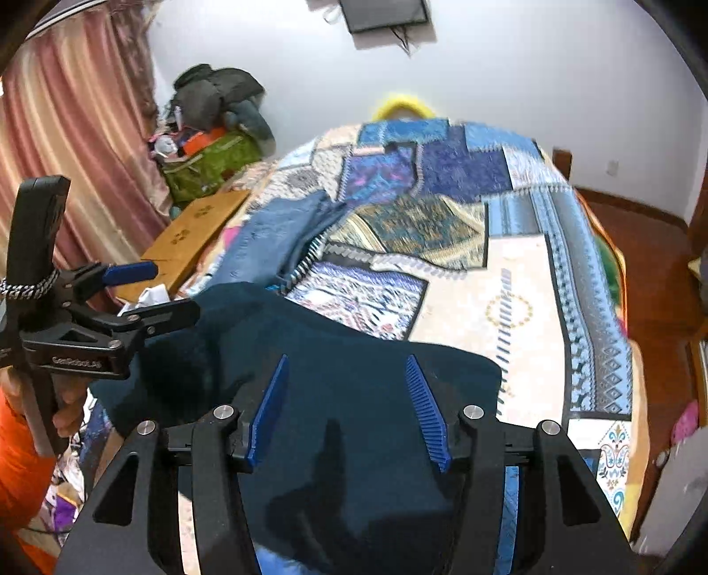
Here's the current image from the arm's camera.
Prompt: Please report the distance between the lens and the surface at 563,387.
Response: Around 167 mm

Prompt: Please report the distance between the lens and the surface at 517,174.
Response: Around 414 mm

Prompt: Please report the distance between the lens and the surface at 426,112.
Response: Around 1145 mm

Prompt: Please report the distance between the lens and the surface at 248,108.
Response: Around 1295 mm

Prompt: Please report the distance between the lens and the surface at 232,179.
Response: Around 1072 mm

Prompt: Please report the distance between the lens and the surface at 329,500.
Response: Around 138 mm

